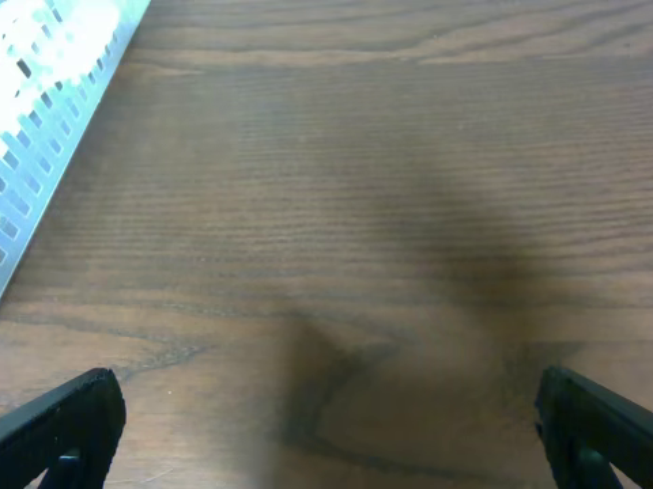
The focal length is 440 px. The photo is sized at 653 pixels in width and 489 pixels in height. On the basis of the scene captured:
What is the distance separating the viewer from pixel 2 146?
0.200 meters

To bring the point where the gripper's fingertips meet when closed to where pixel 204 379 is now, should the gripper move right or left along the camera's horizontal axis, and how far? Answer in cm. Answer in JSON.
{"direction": "left", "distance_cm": 5.0}

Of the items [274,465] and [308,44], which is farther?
[308,44]

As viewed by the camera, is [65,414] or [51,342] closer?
[65,414]

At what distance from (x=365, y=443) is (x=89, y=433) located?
11.4 centimetres

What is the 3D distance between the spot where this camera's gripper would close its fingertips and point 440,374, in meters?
0.101

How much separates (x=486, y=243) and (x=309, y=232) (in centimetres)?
8.5

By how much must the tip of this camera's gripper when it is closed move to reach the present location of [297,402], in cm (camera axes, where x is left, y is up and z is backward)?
(1.1, -3.0, -8.4)

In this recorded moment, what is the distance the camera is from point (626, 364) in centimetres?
18.0

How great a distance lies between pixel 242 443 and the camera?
173 millimetres

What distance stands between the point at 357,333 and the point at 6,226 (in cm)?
17.4

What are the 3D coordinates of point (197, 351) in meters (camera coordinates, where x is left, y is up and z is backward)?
(0.056, -0.047, -0.192)

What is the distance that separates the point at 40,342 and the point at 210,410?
87 mm

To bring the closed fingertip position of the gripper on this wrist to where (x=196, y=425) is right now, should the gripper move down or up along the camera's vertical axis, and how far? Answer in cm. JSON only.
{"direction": "down", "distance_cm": 3.9}

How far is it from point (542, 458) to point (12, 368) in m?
0.222

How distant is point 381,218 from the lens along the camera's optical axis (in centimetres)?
22.1

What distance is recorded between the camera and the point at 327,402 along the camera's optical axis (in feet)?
0.587

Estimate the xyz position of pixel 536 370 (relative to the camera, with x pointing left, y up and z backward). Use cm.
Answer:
(-8.6, -5.1, -18.1)

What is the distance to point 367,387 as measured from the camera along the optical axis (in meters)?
0.181

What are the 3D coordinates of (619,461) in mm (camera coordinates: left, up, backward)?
(-47, -35, -70)

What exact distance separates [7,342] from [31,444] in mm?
165

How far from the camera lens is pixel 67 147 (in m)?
0.248

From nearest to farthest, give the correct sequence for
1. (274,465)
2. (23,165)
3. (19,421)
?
(19,421), (274,465), (23,165)

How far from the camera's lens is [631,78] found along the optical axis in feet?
0.857

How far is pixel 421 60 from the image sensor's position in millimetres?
279

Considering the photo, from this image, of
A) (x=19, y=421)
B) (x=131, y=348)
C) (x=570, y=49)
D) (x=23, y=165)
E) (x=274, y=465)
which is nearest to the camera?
(x=19, y=421)

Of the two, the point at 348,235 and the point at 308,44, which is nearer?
the point at 348,235
